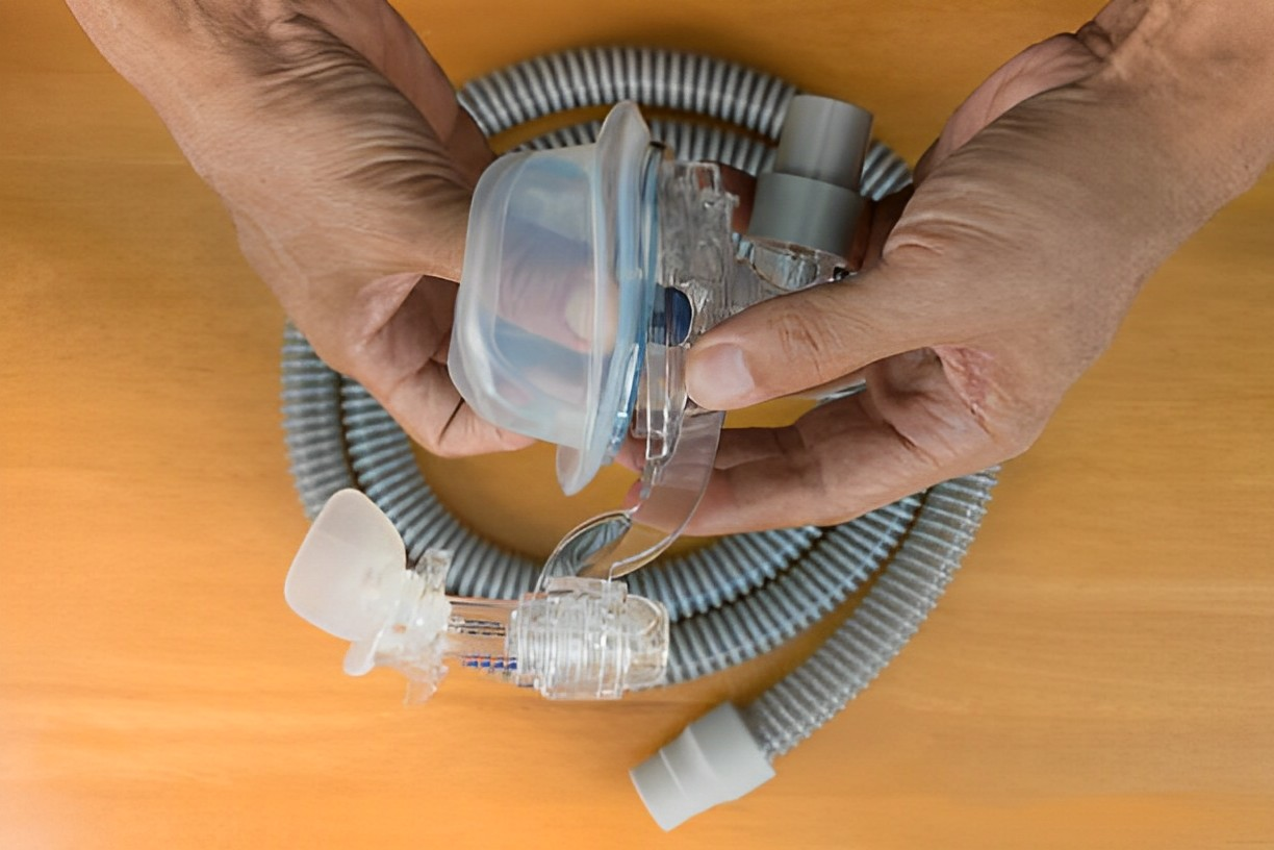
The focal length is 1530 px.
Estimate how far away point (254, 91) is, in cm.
47.6
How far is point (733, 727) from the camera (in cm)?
56.4
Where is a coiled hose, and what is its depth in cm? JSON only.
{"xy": [730, 568], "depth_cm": 58.2}
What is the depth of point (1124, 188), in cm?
46.1
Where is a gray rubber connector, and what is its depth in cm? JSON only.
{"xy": [814, 177], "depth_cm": 49.7}
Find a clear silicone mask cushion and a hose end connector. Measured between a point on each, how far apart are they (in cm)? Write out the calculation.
Clear silicone mask cushion: at (559, 295), depth ≈ 39.2 cm
Hose end connector: at (703, 768), depth ≈ 56.1 cm
Offset in the image plane ≈ 16.5 cm
Depth offset = 56.1 - 39.2 = 16.9 cm
Distance = sqrt(offset in the image plane^2 + depth offset^2) = sqrt(16.5^2 + 16.9^2) = 23.6 cm
